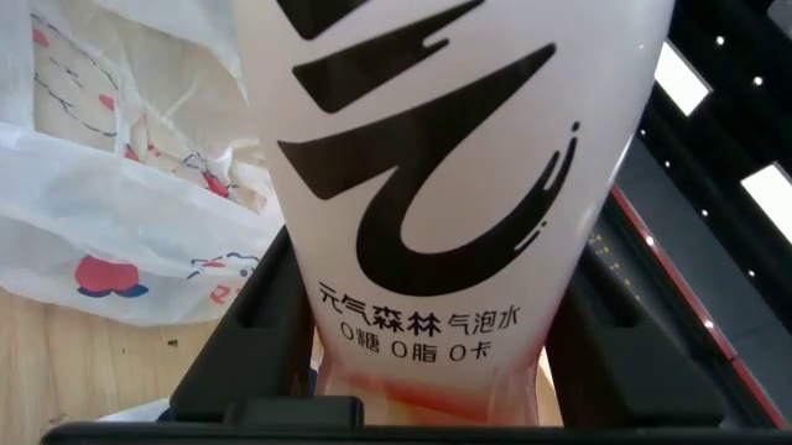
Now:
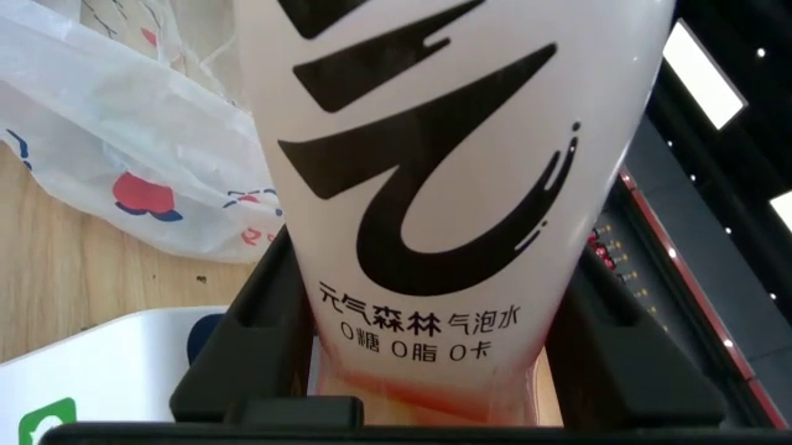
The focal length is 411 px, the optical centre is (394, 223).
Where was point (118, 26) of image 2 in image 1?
[73, 98]
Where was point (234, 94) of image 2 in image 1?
[198, 143]
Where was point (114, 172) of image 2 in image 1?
[74, 258]
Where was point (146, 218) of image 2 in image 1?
[111, 297]
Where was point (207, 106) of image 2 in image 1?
[163, 186]
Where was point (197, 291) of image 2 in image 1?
[169, 357]
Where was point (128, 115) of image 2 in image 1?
[84, 207]
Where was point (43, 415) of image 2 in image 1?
out of view
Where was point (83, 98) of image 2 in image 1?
[37, 198]
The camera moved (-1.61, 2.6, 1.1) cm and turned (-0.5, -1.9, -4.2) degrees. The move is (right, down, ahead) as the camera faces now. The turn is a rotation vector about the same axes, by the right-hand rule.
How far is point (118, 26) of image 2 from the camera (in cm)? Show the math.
In image 1: (73, 98)
Lens distortion: small
Without the rotation = (73, 98) rotated by (0.5, 1.9, 4.2) degrees = (103, 75)
Parallax in y = 75 - 26 = 49 px
Pixels from centre = 75 - 223 = -148 px
Depth = (focal length × move down - pixels from centre × move ahead) / parallax = (411 × 2.6 - (-148) × 1.1) / 49 = (1068.6 - (-162.8)) / 49 = 1231.4 / 49 = 25.1 cm
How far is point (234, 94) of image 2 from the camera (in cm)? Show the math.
In image 1: (198, 143)
Lens distortion: small
Without the rotation = (198, 143) rotated by (0.5, 1.9, 4.2) degrees = (221, 127)
Parallax in y = 127 - 94 = 33 px
Pixels from centre = 127 - 223 = -96 px
Depth = (focal length × move down - pixels from centre × move ahead) / parallax = (411 × 2.6 - (-96) × 1.1) / 33 = (1068.6 - (-105.6)) / 33 = 1174.2 / 33 = 35.6 cm
